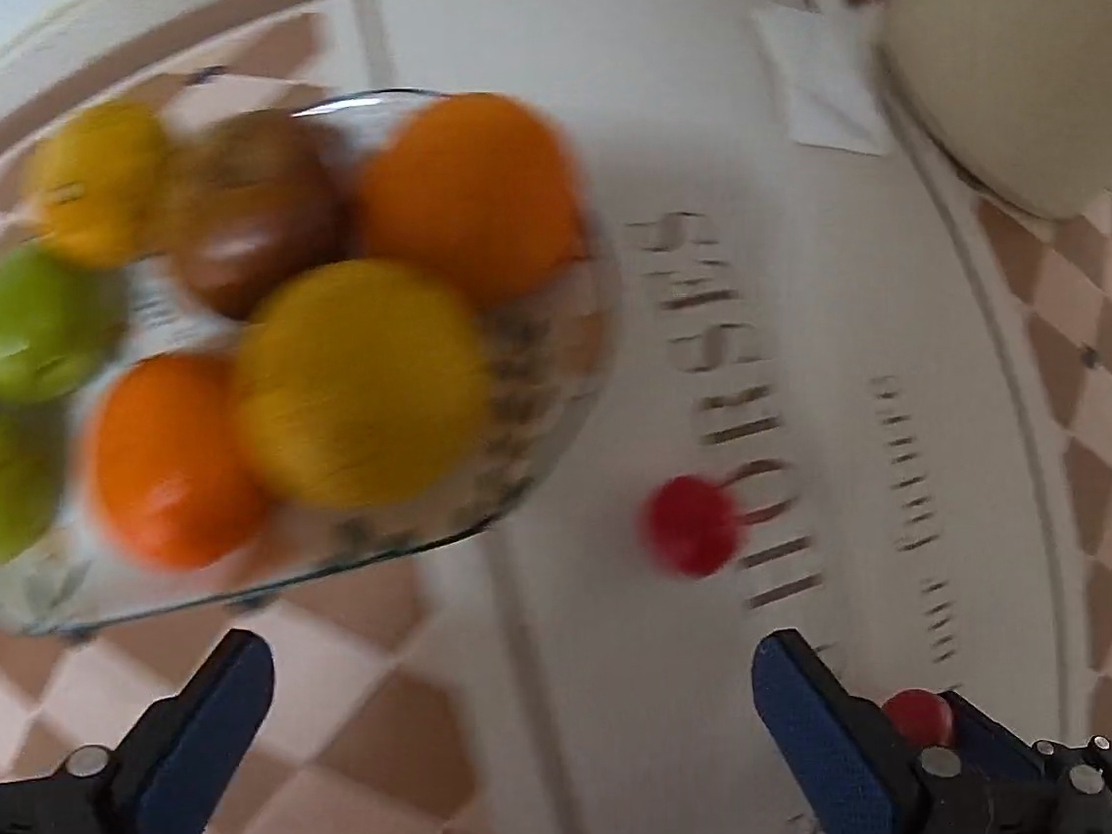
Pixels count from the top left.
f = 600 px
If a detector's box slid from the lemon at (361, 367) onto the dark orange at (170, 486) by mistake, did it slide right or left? left
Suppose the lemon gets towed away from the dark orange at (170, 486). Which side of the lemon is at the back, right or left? left
